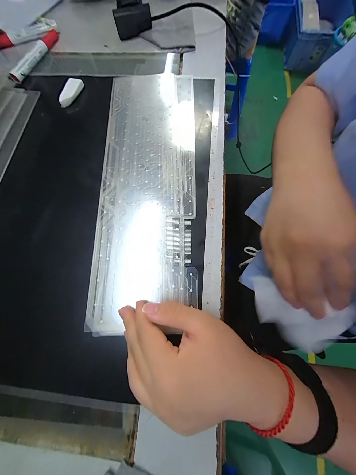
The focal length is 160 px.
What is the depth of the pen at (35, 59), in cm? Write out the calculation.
Opposite edges: (57, 31), (12, 80)
Physical size across the view ≈ 12.8 cm
Size in pixels = sqrt((57 - 12)^2 + (80 - 31)^2) = 67 px
Depth = focal length * physical size / size in pixels = 160 * 12.8 / 67 = 30.6 cm
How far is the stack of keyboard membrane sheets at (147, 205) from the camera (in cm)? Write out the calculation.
Opposite edges: (134, 76), (121, 335)
Physical size across the view ≈ 38.3 cm
Size in pixels = sqrt((134 - 121)^2 + (335 - 76)^2) = 259 px
Depth = focal length * physical size / size in pixels = 160 * 38.3 / 259 = 23.7 cm
